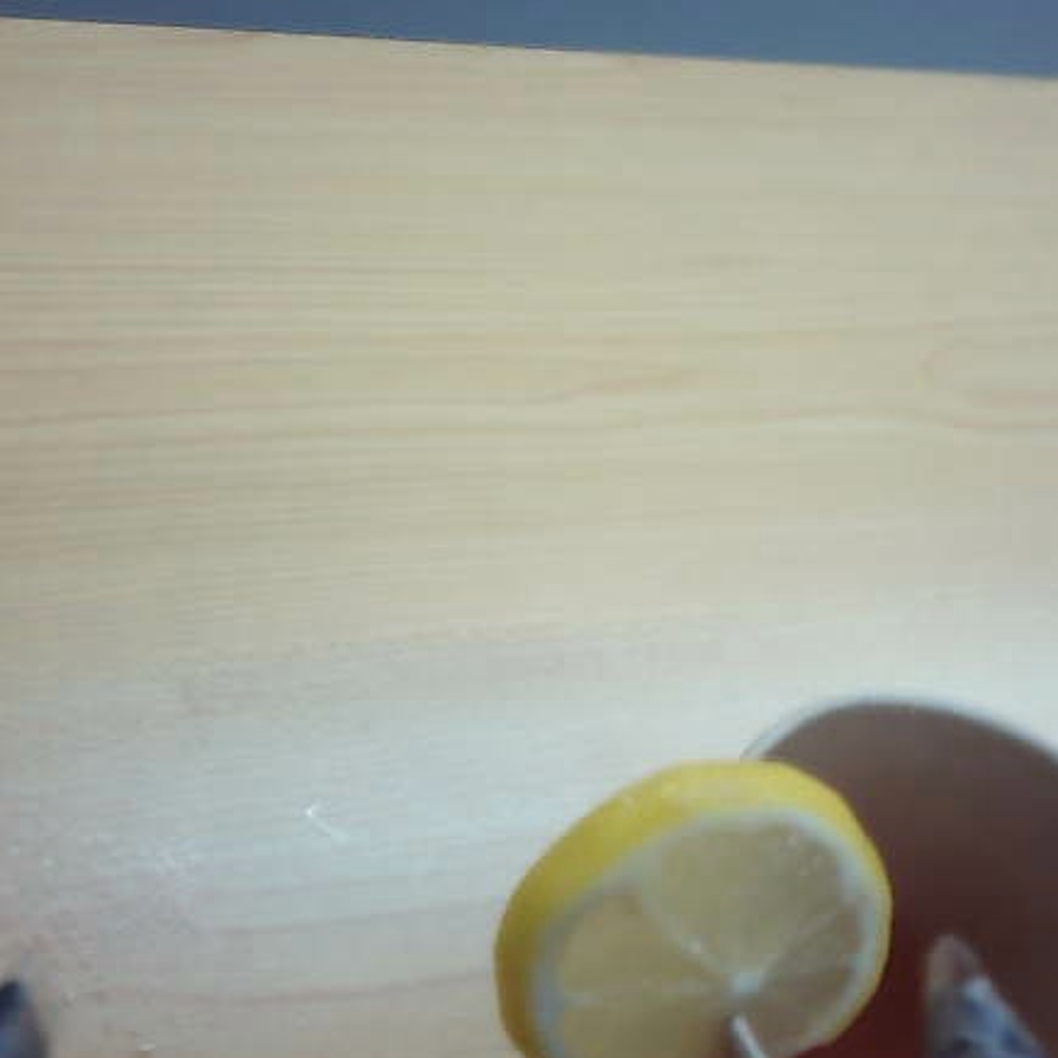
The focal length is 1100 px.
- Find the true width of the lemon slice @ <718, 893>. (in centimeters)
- 3.3 centimetres
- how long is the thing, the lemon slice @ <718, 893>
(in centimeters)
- 5.0 centimetres
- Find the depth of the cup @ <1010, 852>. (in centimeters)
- 18.0 centimetres
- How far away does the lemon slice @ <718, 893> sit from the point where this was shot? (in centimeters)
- 13.5 centimetres
